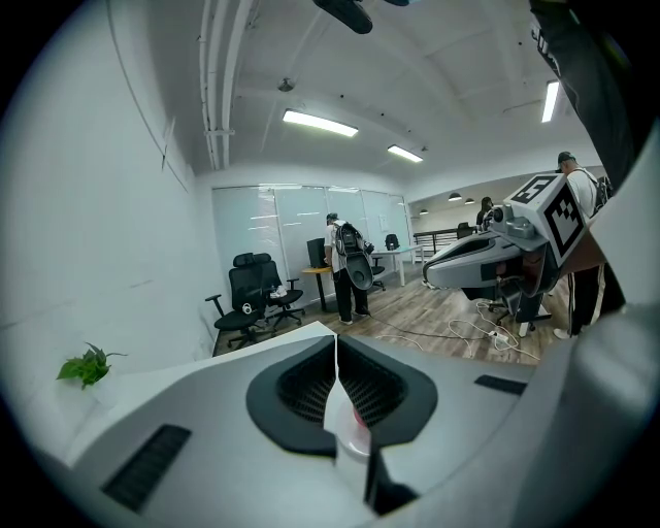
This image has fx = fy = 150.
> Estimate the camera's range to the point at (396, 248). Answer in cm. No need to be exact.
Roughly 350 cm.
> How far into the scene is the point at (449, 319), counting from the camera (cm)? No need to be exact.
Roughly 156 cm.
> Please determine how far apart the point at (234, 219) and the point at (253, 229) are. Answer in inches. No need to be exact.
Roughly 14 in.
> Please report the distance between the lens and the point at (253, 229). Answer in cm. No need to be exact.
Roughly 247 cm.
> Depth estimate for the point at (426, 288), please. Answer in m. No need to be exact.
Roughly 2.70 m.
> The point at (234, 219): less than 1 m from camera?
No.
